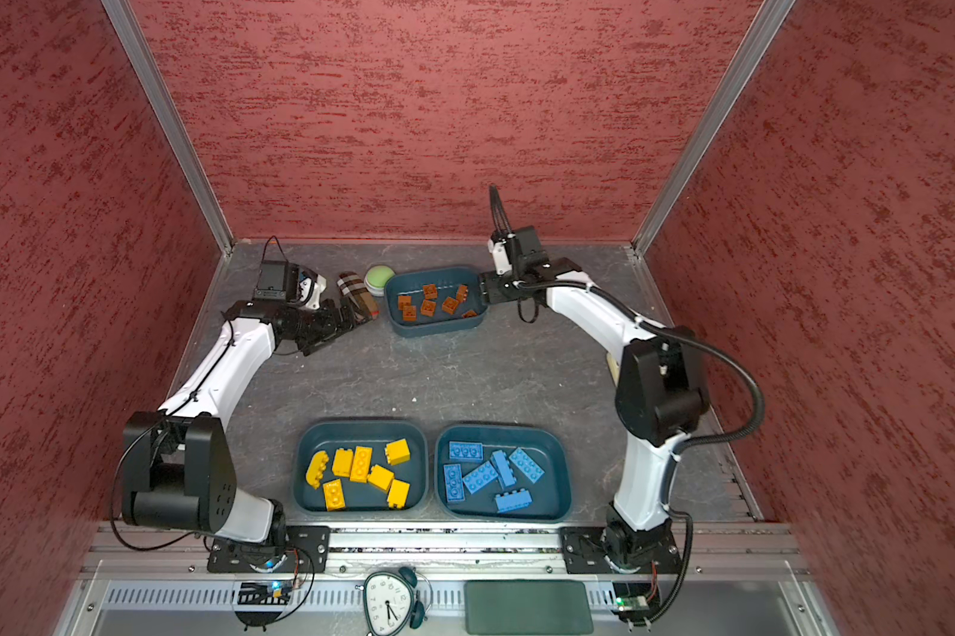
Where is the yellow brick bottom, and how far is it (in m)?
(397, 495), 0.785 m
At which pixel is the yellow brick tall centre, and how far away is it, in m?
(363, 455), 0.851 m
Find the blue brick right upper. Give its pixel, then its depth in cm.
(504, 472), 81.6 cm
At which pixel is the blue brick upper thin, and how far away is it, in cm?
(468, 450), 84.9 cm
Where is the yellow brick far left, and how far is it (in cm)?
(315, 470), 81.5 cm
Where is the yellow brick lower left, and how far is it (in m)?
(343, 461), 0.825 m
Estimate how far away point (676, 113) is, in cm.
99.4
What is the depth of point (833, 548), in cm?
69.9
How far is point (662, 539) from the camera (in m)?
0.66
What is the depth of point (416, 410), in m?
0.93
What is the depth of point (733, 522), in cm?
79.7
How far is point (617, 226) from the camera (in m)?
1.25
